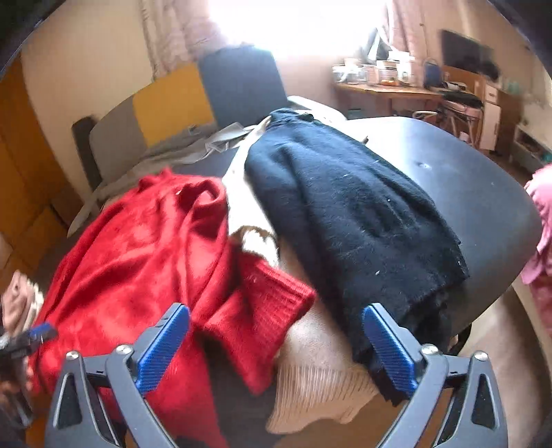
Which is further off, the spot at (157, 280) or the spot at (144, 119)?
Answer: the spot at (144, 119)
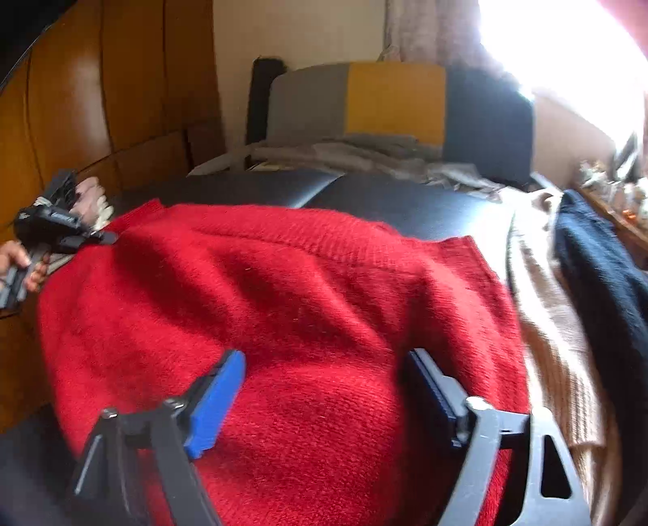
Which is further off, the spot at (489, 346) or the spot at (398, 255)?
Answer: the spot at (398, 255)
